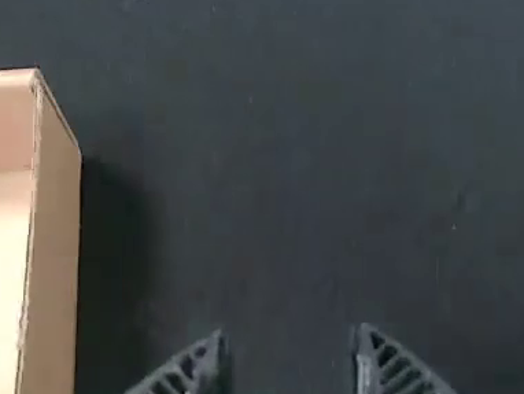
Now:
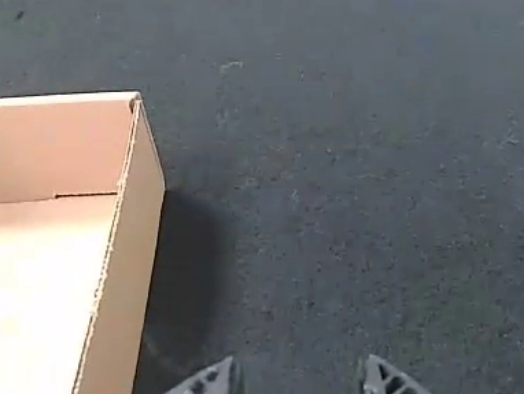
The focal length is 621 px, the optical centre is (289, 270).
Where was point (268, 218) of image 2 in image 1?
[190, 183]
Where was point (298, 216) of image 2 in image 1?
[222, 178]
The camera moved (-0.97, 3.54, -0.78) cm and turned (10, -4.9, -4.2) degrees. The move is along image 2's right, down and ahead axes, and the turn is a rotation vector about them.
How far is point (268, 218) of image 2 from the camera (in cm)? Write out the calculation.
Same point in image 1: (190, 183)
Lens distortion: small
Corrected for the turn = (190, 183) rotated by (-10, 4.9, 4.2) degrees = (247, 287)
Parallax in y = 287 − 218 = 69 px
Pixels from centre = 287 − 270 = 17 px
Depth = (focal length × move down − pixels from centre × move ahead) ÷ parallax = (621 × 3.54 − 17 × (-0.78)) ÷ 69 = (2198.34 − (-13.26)) ÷ 69 = 2211.6 ÷ 69 = 32.1 cm
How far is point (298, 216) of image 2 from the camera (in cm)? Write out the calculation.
Same point in image 1: (222, 178)
Lens distortion: small
Corrected for the turn = (222, 178) rotated by (-10, 4.9, 4.2) degrees = (279, 285)
Parallax in y = 285 − 216 = 69 px
Pixels from centre = 285 − 270 = 15 px
Depth = (focal length × move down − pixels from centre × move ahead) ÷ parallax = (621 × 3.54 − 15 × (-0.78)) ÷ 69 = (2198.34 − (-11.7)) ÷ 69 = 2210.04 ÷ 69 = 32.0 cm
